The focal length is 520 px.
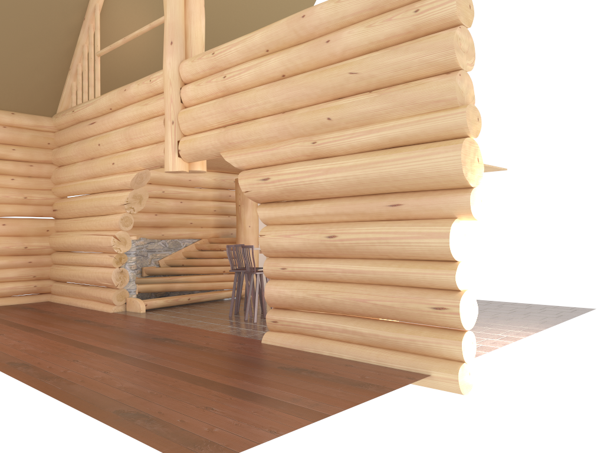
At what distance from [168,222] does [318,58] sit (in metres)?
7.12

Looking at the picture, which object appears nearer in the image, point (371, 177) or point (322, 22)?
point (371, 177)

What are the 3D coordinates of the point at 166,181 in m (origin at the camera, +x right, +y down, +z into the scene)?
(-3.28, -1.09, 12.64)

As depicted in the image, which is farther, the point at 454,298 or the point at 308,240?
the point at 308,240

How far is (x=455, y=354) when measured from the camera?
5.36m

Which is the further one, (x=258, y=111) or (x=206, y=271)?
(x=206, y=271)

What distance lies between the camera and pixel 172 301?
10.9m

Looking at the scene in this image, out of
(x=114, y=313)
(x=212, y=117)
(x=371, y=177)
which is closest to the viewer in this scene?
(x=371, y=177)

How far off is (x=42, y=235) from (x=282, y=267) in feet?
26.2

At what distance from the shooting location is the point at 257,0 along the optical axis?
1379cm

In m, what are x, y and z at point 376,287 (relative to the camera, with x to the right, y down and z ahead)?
(0.86, 0.71, 6.10)

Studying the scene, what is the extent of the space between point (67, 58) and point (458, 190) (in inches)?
397

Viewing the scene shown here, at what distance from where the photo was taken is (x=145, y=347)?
7.04 m

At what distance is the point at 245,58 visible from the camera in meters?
7.83

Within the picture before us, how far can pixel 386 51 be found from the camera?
236 inches

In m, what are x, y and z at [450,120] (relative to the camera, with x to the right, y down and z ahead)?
(1.55, -1.10, 5.43)

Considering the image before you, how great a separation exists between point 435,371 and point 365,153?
260 centimetres

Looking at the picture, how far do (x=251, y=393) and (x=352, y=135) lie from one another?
3206mm

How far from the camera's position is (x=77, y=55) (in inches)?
467

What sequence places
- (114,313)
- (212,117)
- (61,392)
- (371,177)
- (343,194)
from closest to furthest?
(61,392), (371,177), (343,194), (212,117), (114,313)

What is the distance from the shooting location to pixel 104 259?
10620mm

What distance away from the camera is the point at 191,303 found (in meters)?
11.6

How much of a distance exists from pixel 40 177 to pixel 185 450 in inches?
417
